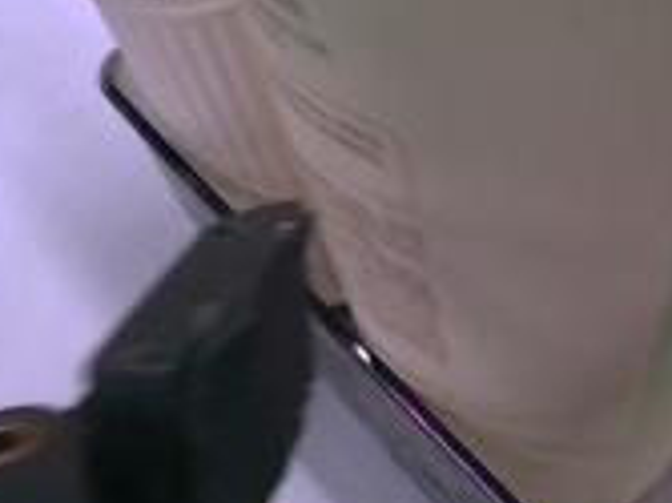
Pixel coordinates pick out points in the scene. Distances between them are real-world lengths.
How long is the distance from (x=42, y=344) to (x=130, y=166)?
0.07 meters

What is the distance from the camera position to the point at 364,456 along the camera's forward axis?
23.4 cm

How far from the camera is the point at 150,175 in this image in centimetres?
30.1

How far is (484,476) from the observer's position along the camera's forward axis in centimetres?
14.8

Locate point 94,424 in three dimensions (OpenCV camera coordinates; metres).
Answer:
(-0.018, 0.013, 0.072)

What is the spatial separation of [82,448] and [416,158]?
0.142 feet

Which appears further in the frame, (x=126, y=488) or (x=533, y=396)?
(x=533, y=396)

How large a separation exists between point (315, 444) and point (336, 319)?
0.255 feet

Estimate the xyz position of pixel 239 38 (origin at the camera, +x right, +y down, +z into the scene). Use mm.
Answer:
(-17, -40, 166)

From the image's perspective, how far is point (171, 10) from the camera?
0.522 ft

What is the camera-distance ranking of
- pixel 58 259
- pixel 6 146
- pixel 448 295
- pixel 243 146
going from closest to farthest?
pixel 448 295
pixel 243 146
pixel 58 259
pixel 6 146

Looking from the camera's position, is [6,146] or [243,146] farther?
[6,146]

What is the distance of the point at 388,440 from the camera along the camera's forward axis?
214 mm

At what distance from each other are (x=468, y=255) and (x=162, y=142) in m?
0.12

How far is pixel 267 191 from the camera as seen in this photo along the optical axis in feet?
0.63

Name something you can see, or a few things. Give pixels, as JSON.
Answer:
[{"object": "green bottle", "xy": [537, 90]}]

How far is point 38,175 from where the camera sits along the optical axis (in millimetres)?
310

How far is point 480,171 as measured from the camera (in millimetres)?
91
